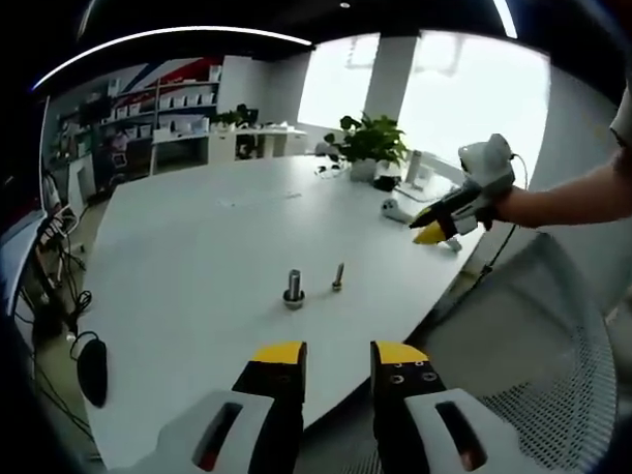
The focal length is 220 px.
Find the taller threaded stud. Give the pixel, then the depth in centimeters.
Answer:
(293, 290), 33.9 centimeters

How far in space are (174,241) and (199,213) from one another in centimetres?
15.3

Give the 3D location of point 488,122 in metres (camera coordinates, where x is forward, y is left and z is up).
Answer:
(1.656, -1.916, 1.347)

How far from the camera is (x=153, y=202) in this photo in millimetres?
632

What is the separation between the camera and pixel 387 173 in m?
1.161

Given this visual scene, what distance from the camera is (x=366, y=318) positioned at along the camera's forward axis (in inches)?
13.80

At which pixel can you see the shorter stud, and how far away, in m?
[337,277], 0.395 m

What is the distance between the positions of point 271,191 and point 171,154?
4.993 m

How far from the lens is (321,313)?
0.351 m

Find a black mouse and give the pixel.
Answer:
[90, 372]

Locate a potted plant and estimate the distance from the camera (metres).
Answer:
(368,142), 0.975 metres

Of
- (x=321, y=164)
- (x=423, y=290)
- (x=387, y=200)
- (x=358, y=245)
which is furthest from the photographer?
(x=321, y=164)

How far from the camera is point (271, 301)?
1.180 ft

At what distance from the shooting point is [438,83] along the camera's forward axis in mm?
1941

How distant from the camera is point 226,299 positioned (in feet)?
1.137

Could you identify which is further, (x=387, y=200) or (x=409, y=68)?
(x=409, y=68)

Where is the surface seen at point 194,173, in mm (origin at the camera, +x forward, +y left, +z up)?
(930, 600, 314)

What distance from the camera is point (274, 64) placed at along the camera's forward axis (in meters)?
4.400

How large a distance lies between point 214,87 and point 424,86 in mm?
4745

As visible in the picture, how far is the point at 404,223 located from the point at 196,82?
5.737 meters

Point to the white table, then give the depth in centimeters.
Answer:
(197, 240), 47.7 centimeters

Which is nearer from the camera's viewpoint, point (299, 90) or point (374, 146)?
point (374, 146)
